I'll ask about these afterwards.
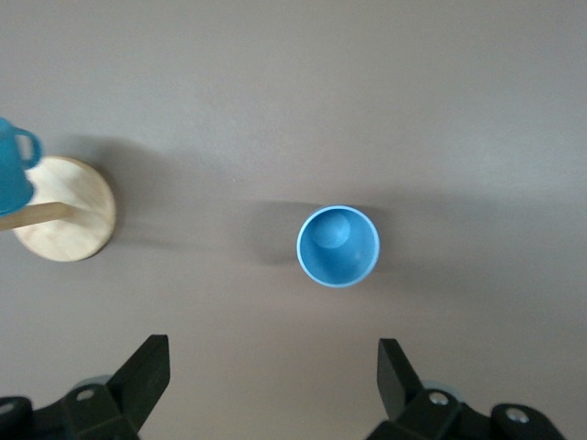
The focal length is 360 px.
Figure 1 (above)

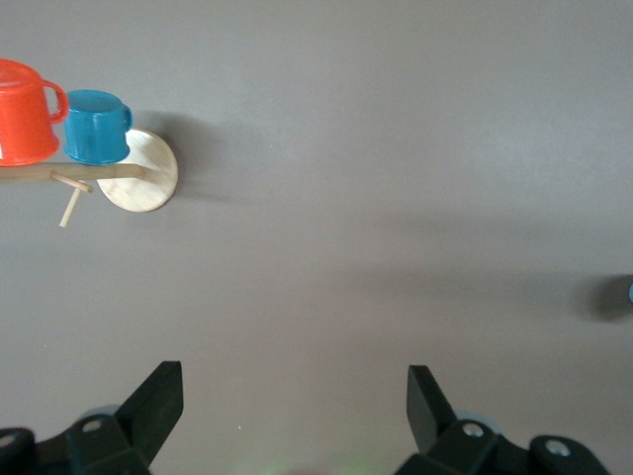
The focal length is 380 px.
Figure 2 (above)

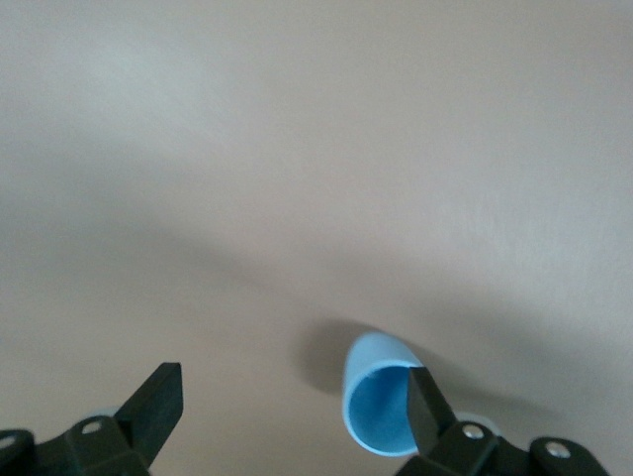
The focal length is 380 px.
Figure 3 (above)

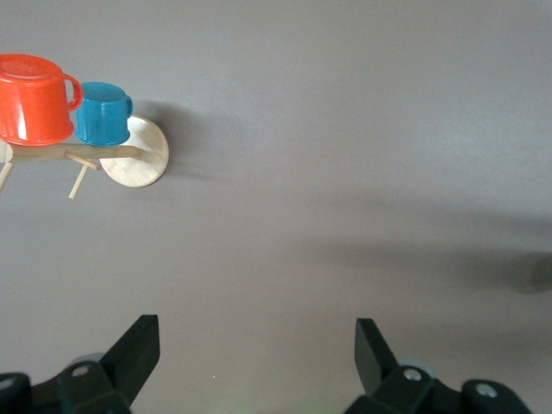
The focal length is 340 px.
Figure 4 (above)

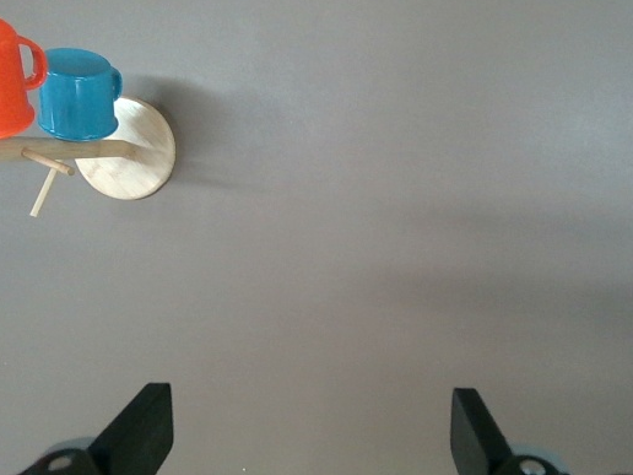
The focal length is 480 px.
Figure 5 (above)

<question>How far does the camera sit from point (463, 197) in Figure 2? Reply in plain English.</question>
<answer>Roughly 23.9 inches from the viewpoint.</answer>
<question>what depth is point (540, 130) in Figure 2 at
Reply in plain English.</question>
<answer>Maybe 23.0 inches.</answer>
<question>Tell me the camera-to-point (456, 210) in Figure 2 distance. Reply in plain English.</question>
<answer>Maybe 24.1 inches.</answer>
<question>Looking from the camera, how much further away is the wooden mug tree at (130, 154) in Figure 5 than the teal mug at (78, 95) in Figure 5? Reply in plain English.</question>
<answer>6.1 inches farther.</answer>
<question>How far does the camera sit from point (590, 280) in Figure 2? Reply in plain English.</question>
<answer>About 24.6 inches from the camera.</answer>
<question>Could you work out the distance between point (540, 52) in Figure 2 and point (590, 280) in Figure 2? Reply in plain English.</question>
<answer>Estimated: 14.5 inches.</answer>
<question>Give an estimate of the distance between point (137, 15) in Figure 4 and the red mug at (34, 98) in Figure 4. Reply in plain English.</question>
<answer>Best guess: 13.6 inches.</answer>
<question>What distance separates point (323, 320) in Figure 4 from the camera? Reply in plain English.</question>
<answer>Estimated at 26.2 inches.</answer>
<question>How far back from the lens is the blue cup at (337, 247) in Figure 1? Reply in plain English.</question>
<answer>Estimated at 17.4 inches.</answer>
